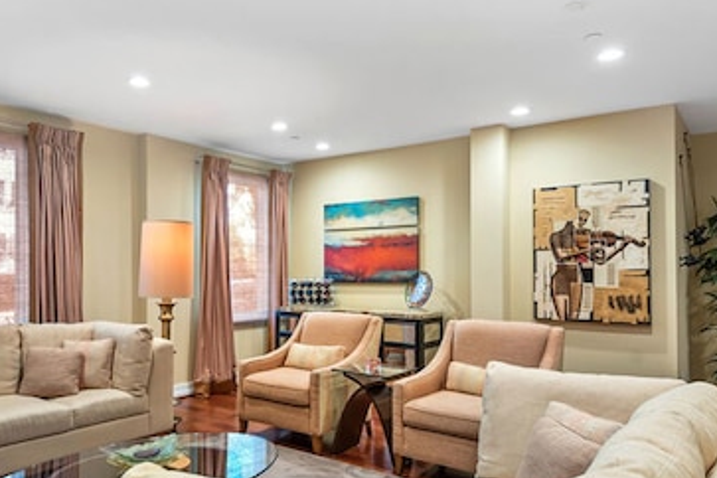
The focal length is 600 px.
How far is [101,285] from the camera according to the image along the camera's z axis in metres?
4.82

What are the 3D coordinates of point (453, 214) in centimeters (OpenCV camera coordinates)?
(86, -22, 589)

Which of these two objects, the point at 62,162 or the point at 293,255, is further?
the point at 293,255

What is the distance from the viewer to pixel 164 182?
5.31 m

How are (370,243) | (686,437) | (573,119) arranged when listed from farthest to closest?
(370,243)
(573,119)
(686,437)

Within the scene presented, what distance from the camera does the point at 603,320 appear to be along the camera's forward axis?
4969mm

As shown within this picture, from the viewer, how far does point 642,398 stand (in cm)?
238

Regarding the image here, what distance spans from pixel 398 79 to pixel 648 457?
10.5ft

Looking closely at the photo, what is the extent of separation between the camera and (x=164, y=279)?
4.06m

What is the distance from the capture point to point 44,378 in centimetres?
344

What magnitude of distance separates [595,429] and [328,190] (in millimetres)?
4933

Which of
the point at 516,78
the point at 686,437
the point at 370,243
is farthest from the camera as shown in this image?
the point at 370,243

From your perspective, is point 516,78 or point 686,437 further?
point 516,78

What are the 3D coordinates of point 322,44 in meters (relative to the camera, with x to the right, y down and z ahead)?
(-0.22, -1.07, 3.42)

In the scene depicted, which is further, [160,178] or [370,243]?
[370,243]

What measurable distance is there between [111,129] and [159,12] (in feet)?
7.78

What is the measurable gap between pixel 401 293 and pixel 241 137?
85.7 inches

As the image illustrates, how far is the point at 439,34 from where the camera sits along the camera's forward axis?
3.35 meters

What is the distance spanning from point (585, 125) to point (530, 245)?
104 centimetres

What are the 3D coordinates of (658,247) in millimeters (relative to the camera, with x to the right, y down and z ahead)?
(2204, 87, 4845)

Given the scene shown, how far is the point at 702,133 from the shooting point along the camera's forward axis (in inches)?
234

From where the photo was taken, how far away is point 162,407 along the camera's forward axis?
389 cm

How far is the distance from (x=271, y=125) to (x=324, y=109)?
2.08 ft
